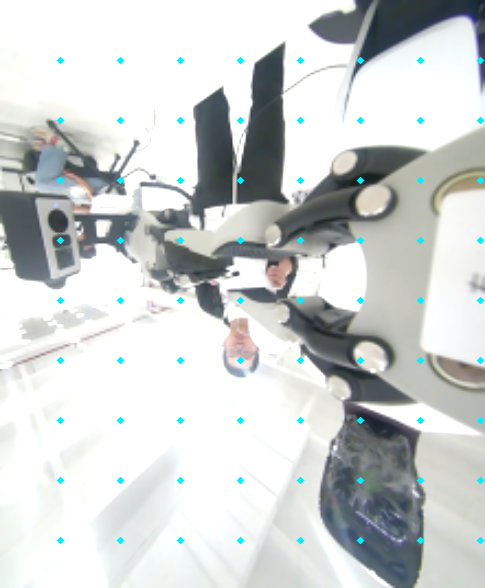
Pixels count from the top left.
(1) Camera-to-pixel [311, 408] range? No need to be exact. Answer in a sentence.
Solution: It's roughly 3.8 m from the lens.
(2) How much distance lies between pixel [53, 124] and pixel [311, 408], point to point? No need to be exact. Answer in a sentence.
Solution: It comes to 5.2 m.
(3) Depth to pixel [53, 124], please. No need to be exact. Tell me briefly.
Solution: Approximately 1.7 m.
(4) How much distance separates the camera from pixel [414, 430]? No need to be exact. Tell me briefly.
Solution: Close to 0.4 m.
